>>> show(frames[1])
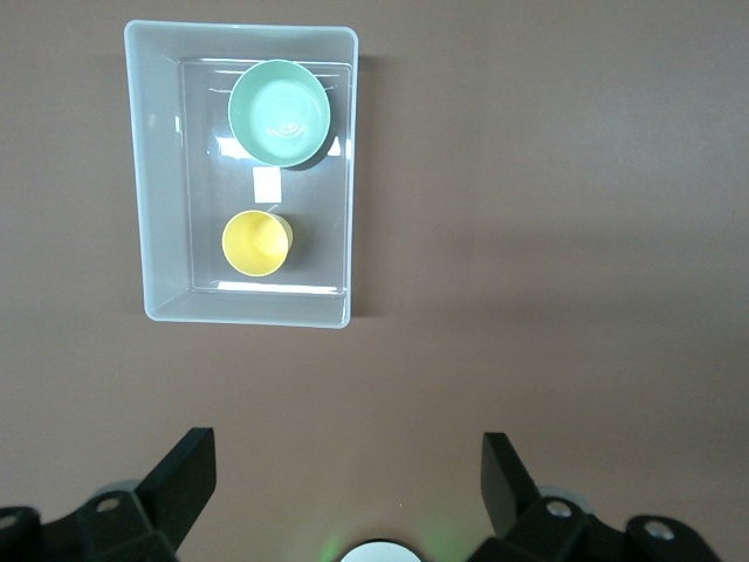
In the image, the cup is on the left.
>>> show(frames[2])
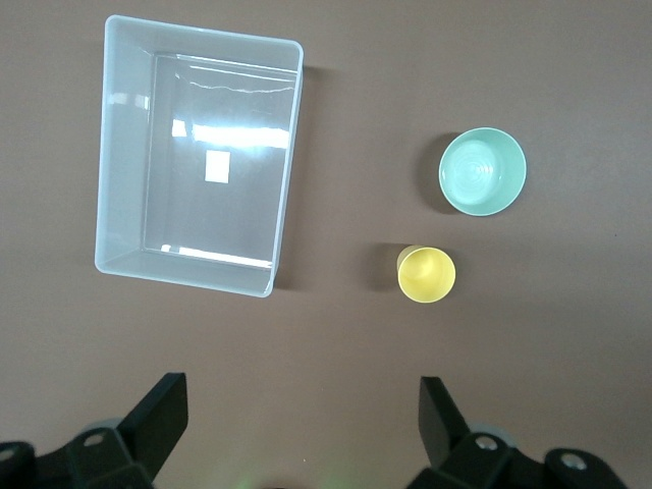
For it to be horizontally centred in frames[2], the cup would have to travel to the left.
